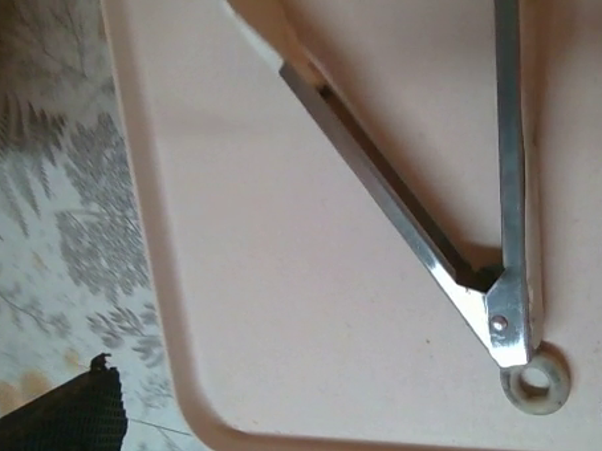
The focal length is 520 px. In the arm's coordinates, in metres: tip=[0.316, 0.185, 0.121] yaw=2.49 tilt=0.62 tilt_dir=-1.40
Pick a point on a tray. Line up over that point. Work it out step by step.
Tray: at (302, 336)
Where the gripper would land: (489, 298)
Error right in the picture ~ -0.088 m
Error up in the picture ~ -0.028 m
Picture right, in the arm's axes = (cos(yaw), sin(yaw)) = (cos(2.49), sin(2.49)) = (-0.795, 0.606)
Picture up, in the arm's axes = (-sin(yaw), cos(yaw)) = (-0.606, -0.795)
Move = error right * picture right + error up * picture up = -0.088 * (-0.795, 0.606) + (-0.028) * (-0.606, -0.795) = (0.087, -0.031) m
New position = tip + move = (0.316, 0.185) + (0.087, -0.031) = (0.403, 0.154) m
Distance to move = sqrt(0.087**2 + (-0.031)**2) = 0.092 m
Already lined up (within 0.02 m)? 0.092 >= 0.02, so no
